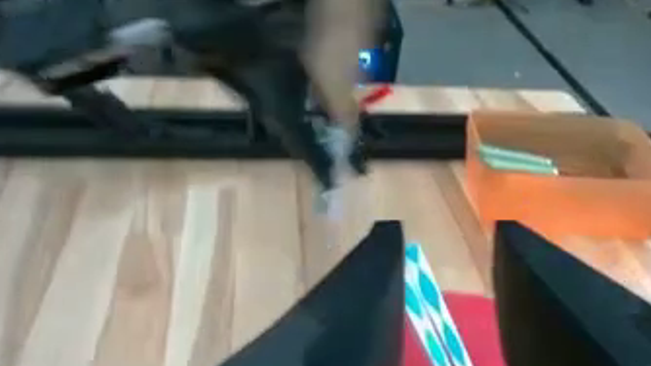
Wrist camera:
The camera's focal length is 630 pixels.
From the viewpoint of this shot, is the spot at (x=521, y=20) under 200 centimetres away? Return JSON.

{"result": false}

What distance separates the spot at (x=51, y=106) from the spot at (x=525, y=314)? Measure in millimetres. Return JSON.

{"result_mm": 668}

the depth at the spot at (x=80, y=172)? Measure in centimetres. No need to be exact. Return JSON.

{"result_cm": 62}

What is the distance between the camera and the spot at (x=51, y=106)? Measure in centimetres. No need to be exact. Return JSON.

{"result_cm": 68}

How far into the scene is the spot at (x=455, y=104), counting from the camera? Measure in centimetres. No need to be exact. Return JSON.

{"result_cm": 80}

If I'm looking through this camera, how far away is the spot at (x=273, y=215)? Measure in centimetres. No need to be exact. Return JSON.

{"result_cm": 58}

